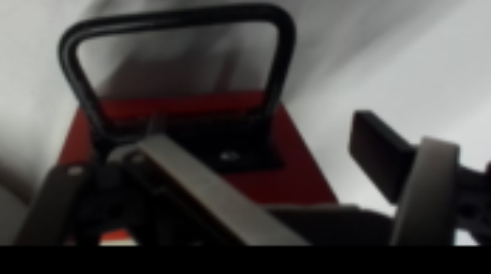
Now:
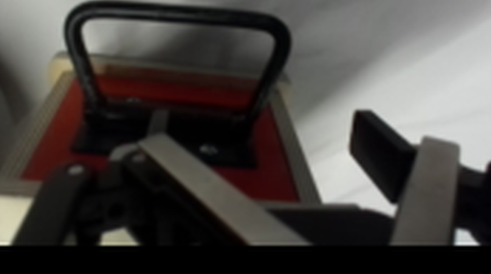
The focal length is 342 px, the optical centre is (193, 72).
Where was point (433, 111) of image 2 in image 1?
hidden
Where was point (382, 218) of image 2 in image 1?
on the gripper
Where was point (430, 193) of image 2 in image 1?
on the gripper
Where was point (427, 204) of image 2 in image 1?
on the gripper
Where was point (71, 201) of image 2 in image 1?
on the gripper
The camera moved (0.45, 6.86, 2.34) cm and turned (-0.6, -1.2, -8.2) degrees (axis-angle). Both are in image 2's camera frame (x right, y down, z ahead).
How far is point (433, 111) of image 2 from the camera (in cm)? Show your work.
Same point in image 1: hidden, so can't triangulate
Estimated depth ≈ 23.3 cm
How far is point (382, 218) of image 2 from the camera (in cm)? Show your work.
Same point in image 1: it moves with the camera, so can't triangulate
Estimated depth ≈ 8.3 cm
